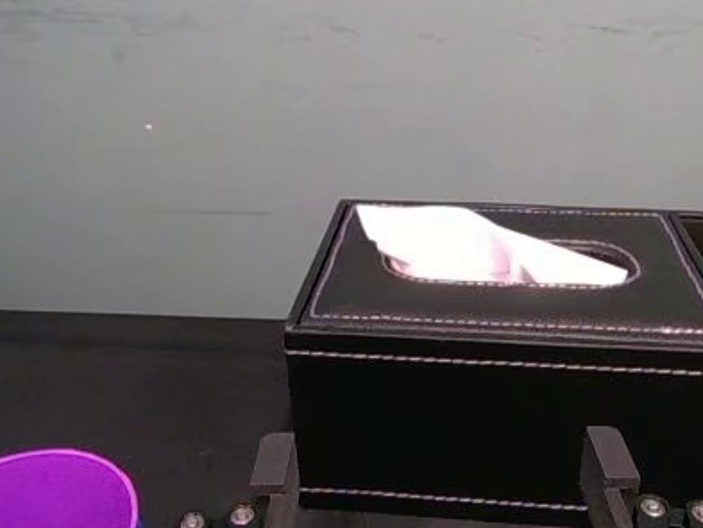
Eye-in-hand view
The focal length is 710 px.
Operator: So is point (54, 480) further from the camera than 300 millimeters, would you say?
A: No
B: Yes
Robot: A: No
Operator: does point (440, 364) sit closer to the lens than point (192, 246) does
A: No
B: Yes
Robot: B: Yes
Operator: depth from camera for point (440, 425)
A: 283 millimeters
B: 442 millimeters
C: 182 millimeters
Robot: A: 283 millimeters
